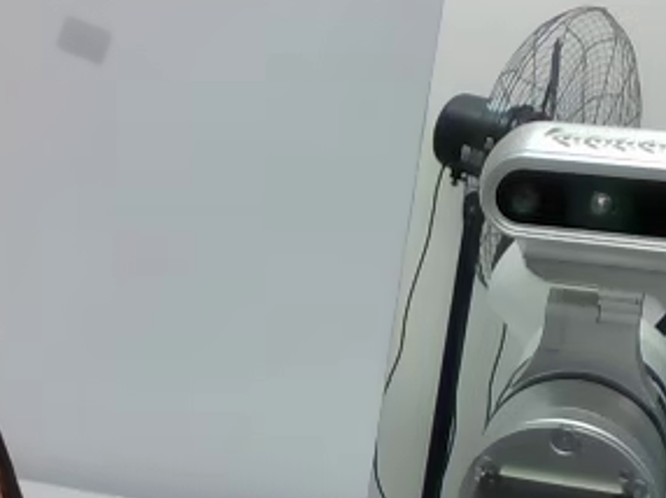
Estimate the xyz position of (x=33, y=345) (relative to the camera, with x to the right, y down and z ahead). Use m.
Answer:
(-0.178, 0.057, 0.835)

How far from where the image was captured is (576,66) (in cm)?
305.7

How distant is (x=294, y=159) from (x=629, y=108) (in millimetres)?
2336

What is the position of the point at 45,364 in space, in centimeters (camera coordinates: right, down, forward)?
(-17.2, 6.9, 83.6)

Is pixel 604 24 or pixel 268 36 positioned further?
pixel 604 24

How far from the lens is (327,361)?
84.2cm

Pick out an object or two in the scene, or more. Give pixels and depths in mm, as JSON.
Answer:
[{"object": "fan", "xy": [546, 87], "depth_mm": 3061}]

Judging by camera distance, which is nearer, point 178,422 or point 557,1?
point 178,422

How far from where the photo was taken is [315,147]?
82.4 cm

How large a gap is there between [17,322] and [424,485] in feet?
8.61

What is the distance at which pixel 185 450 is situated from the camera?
845 mm

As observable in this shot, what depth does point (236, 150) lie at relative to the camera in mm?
824

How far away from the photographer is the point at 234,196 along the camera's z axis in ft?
2.71

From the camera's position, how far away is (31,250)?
2.724 ft

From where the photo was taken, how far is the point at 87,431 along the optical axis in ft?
2.76

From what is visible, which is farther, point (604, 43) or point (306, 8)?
point (604, 43)

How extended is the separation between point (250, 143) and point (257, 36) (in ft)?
0.20

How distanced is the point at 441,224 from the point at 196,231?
252.3 centimetres
